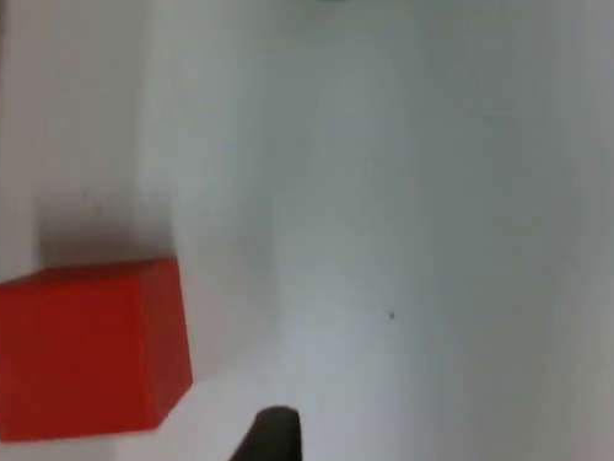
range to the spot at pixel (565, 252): 10.5 in.
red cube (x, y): (79, 347)
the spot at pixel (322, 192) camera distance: 10.7 in.
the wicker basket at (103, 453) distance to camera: Not in this picture.
